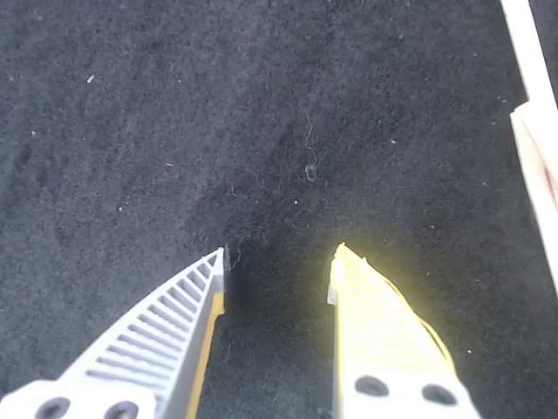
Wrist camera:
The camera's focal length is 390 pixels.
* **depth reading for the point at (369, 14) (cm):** 13.7
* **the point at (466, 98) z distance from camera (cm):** 13.3
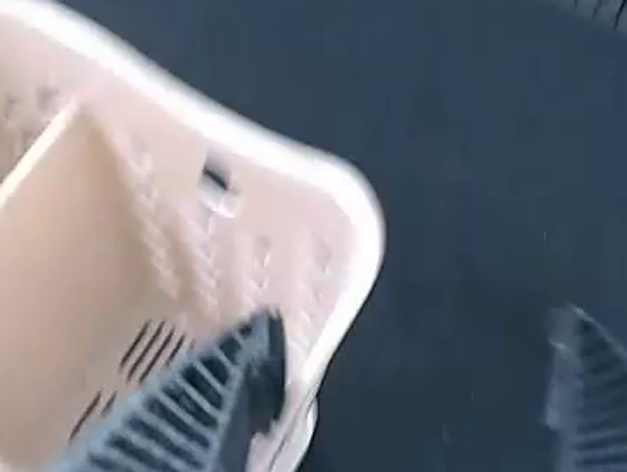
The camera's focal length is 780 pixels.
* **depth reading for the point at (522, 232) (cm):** 31.1
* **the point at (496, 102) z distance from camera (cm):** 33.3
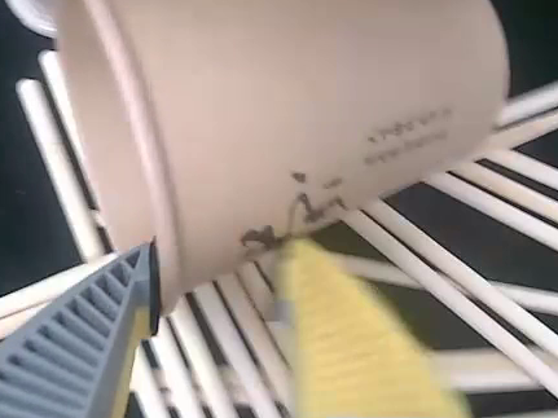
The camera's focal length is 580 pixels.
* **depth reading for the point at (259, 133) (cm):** 11.5
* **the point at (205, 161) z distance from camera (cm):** 11.1
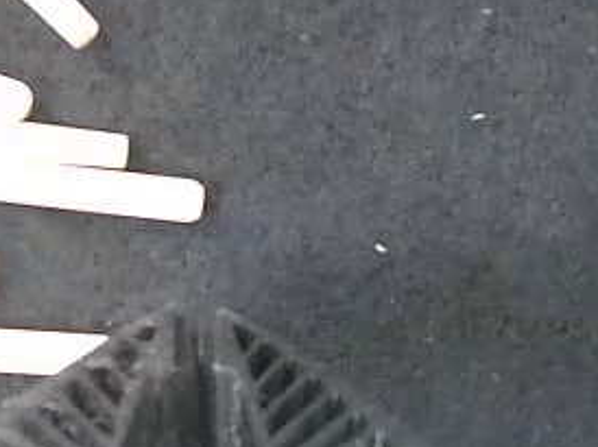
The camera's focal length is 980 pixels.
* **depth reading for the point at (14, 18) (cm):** 14.0
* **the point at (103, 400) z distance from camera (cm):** 11.3
